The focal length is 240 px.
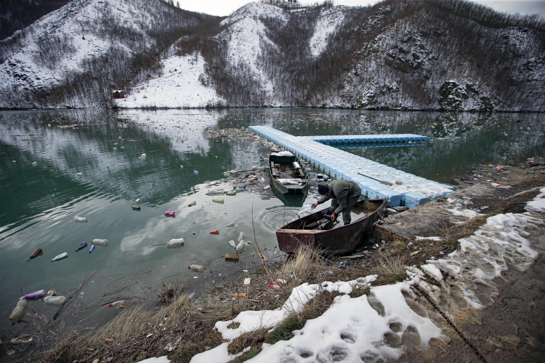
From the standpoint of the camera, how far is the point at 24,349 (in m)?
3.61

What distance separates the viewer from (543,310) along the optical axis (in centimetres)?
273

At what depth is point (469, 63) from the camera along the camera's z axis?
52.7m

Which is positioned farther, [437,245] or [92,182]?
[92,182]

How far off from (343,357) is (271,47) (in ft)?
270

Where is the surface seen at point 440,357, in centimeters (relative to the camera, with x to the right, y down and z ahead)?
(169, 178, 239)

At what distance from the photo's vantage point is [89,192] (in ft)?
30.9

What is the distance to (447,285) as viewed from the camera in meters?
3.35

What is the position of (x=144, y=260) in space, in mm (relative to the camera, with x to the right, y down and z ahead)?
(-3103, 1920, 5734)

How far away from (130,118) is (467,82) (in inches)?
2555

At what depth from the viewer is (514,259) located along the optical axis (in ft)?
12.4

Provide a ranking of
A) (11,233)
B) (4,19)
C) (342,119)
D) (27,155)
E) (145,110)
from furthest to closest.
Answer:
(4,19)
(145,110)
(342,119)
(27,155)
(11,233)

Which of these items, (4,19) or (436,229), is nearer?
(436,229)

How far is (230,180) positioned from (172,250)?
5.19 metres

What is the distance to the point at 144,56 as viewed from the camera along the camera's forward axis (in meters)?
67.5

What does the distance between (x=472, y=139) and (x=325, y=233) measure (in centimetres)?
2326

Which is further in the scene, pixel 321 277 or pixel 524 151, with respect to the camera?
pixel 524 151

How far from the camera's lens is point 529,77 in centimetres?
4947

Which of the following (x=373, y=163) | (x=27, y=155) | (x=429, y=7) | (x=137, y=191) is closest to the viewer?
(x=137, y=191)

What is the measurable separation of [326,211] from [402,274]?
10.1 feet

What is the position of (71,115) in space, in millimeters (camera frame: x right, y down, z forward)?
(-30939, -10109, 36469)

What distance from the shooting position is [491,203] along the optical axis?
674 centimetres

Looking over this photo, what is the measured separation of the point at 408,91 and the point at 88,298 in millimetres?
61991
